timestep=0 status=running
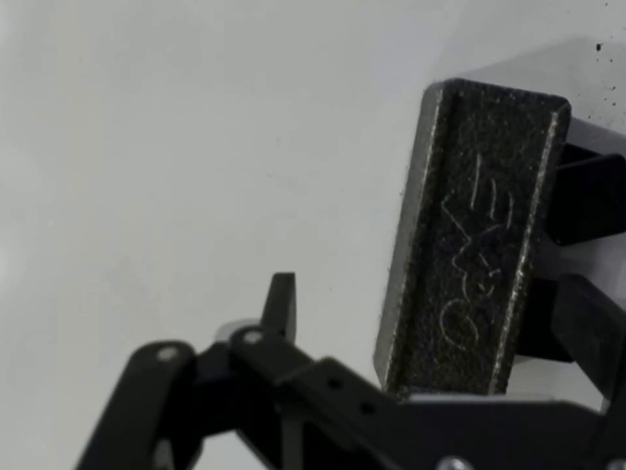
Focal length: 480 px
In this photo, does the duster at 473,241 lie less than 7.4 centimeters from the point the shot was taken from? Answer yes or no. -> no
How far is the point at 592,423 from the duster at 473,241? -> 10.0 centimeters
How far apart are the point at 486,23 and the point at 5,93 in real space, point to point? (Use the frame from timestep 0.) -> 20.3 centimeters
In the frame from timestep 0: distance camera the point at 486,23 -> 19.6 centimeters
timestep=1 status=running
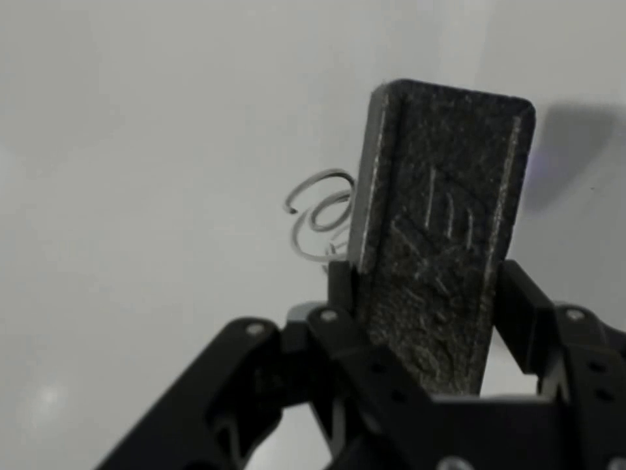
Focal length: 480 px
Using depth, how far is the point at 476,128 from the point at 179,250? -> 21.4 centimeters
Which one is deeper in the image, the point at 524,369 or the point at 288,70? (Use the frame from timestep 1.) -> the point at 288,70
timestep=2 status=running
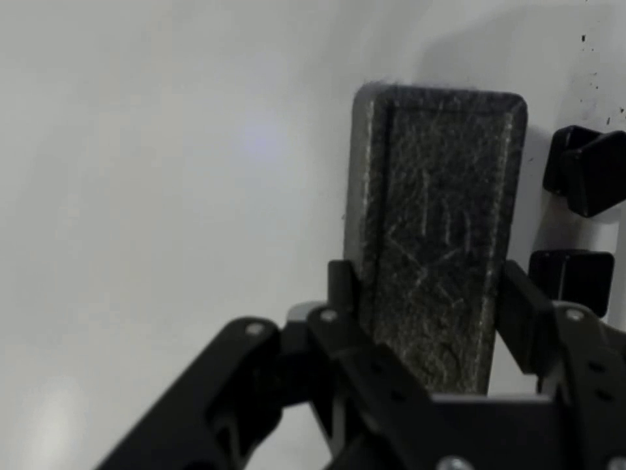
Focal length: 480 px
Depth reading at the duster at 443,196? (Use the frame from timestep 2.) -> 15.3 centimeters
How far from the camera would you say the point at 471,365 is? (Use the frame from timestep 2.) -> 16.3 centimeters
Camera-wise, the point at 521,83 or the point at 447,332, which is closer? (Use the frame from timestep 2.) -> the point at 447,332
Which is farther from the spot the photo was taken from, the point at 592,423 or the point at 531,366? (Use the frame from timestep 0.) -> the point at 531,366
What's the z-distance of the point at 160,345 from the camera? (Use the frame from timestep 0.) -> 10.9 centimeters
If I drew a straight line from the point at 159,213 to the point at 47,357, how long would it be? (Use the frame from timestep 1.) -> 13.7 centimeters
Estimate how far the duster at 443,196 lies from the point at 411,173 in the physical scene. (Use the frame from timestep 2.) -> 1.3 centimeters
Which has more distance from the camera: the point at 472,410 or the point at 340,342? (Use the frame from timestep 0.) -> the point at 340,342
